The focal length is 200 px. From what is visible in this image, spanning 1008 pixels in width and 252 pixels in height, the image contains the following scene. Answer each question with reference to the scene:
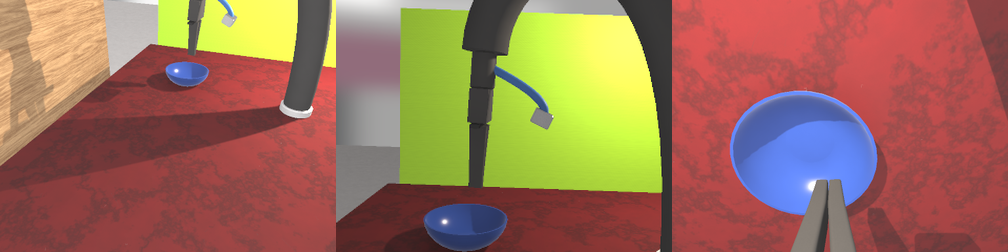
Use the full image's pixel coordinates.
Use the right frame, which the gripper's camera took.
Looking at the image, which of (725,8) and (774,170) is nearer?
(725,8)

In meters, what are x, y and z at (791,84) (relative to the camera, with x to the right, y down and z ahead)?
(-0.053, -0.045, 0.224)

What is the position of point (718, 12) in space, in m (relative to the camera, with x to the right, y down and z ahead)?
(-0.116, -0.109, 0.195)

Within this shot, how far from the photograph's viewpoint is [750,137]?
0.223 m

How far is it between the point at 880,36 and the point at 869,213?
24.2 cm

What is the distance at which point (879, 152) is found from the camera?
26.0cm

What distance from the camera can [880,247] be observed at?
33.5cm

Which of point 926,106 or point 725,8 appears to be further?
point 926,106

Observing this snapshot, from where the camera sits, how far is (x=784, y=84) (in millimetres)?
224

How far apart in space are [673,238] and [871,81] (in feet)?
1.293

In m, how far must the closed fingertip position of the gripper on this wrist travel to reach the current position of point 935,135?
0.170

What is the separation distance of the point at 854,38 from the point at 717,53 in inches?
5.60

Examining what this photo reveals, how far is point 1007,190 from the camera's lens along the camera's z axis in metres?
0.286

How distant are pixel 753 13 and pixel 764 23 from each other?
1.2 cm

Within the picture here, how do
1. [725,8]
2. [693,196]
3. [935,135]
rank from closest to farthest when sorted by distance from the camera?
1. [725,8]
2. [935,135]
3. [693,196]

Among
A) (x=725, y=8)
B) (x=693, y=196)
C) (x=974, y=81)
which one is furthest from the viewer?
(x=693, y=196)

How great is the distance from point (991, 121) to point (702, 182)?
38.1 centimetres

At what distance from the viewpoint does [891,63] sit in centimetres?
21.4

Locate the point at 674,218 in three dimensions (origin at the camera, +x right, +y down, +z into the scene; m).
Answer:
(-0.252, 0.141, 0.309)

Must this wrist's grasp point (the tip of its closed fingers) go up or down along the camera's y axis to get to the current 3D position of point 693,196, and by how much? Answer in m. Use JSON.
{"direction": "down", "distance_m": 0.055}

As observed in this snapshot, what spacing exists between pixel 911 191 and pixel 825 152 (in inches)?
5.34

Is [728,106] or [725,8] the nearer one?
[725,8]

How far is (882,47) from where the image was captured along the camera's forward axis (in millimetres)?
208

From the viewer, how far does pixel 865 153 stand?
227 mm

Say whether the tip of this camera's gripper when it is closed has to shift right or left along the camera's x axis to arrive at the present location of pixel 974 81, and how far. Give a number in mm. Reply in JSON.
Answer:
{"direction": "right", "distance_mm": 155}

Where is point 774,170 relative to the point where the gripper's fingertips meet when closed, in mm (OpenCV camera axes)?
(-74, 10, 112)

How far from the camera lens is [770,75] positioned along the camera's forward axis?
0.220 meters
